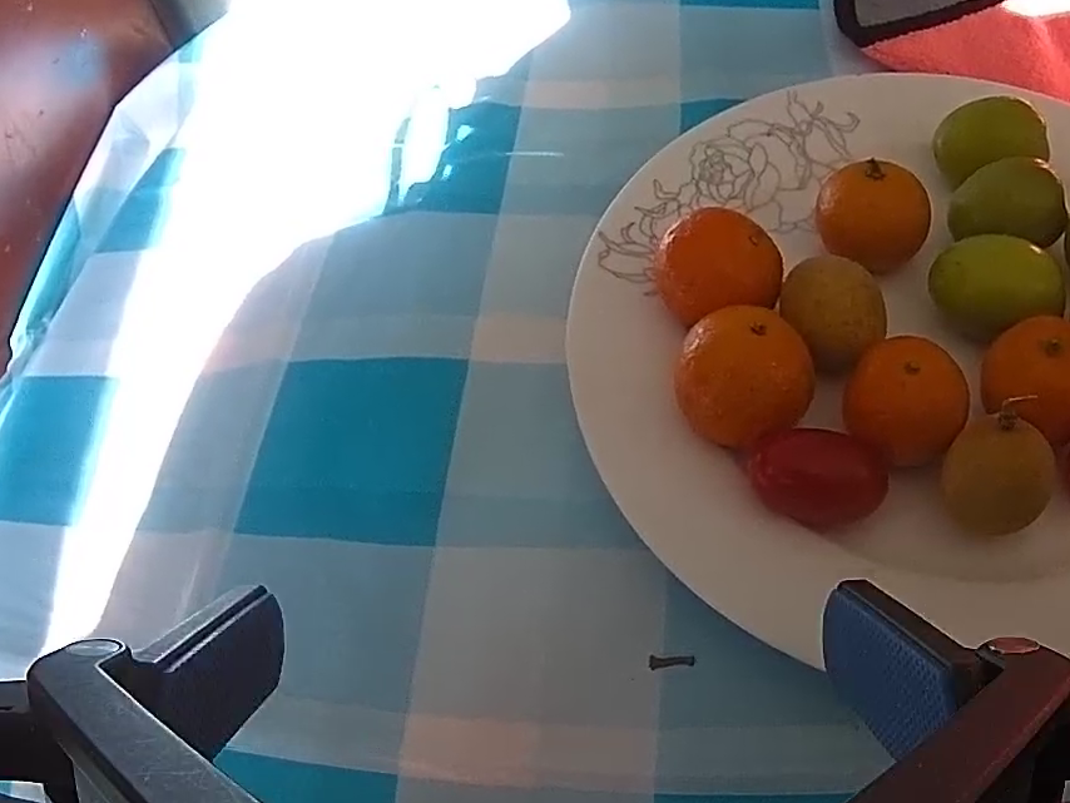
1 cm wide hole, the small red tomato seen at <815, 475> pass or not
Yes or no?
No
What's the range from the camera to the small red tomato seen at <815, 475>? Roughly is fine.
Roughly 20 cm
